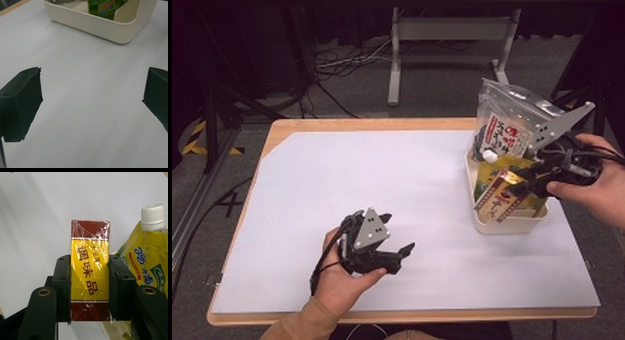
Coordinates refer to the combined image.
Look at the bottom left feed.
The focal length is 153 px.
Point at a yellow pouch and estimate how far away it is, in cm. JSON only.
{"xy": [154, 263], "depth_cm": 15.8}
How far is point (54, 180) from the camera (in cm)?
38.6
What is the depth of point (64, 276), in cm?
7.9
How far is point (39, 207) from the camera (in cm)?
36.4
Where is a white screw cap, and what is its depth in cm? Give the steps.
Position in the image: (153, 216)
Opposite edges: (151, 205), (153, 230)
Apparent span = √((153 - 151)² + (230 - 205)²) = 25 px
Physical span ≈ 2.3 cm
Depth = focal length × physical span / apparent span = 153 × 2.3 / 25 = 14.1 cm
